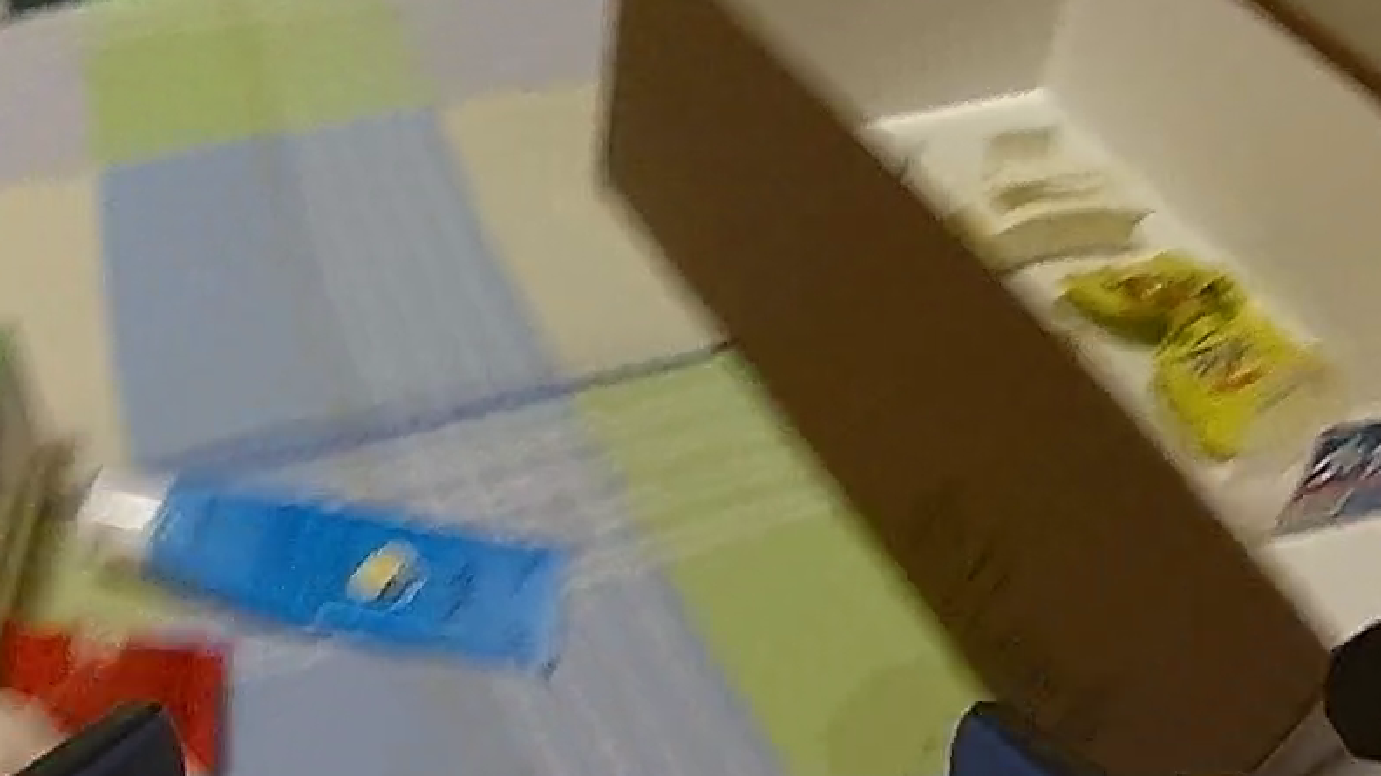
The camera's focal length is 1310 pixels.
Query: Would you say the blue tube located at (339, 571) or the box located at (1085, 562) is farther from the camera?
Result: the blue tube
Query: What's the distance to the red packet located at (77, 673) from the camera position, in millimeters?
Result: 308 millimeters
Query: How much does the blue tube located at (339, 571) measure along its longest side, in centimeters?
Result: 11.7 centimeters
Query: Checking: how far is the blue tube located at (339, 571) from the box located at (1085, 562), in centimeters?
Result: 19.7 centimeters
